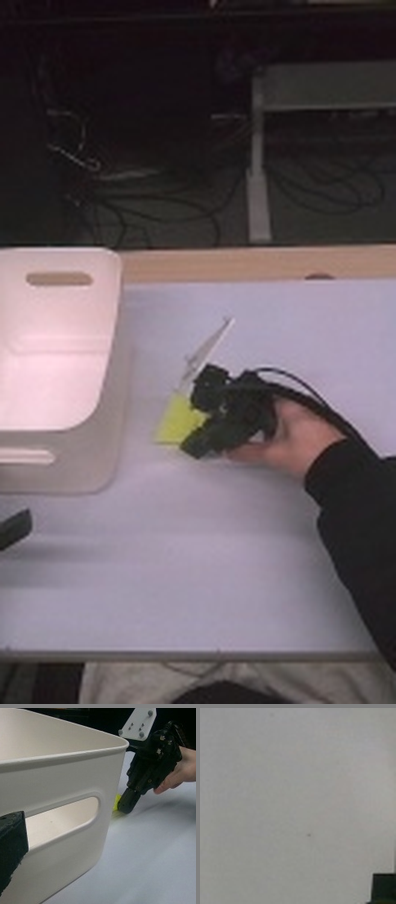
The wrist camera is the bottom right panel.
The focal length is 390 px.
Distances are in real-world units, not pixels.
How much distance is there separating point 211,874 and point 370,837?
0.057 meters

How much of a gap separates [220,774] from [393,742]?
2.60 inches

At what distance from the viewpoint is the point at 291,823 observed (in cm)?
14.0

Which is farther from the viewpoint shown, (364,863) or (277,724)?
(277,724)

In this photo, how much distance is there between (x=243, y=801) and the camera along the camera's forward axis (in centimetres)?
15.0

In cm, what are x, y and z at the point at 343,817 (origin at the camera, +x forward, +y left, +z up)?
(13.4, -1.6, -0.4)

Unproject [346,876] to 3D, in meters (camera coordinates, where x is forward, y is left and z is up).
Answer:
(0.127, -0.016, -0.023)

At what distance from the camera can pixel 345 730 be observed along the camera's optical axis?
14.5 cm

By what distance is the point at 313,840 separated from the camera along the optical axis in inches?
5.34

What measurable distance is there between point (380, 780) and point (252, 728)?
0.056 meters

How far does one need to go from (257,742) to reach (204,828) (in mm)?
37

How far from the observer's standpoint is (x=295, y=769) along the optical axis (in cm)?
14.7

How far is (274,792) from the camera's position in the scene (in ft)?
0.481

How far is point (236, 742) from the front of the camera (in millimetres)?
159

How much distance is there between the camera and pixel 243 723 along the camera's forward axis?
0.161m

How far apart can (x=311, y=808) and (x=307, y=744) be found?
0.026m

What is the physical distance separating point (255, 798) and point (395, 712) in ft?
0.196

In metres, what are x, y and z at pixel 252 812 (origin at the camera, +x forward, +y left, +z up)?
(0.147, 0.015, -0.002)

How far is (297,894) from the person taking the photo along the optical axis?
0.431ft
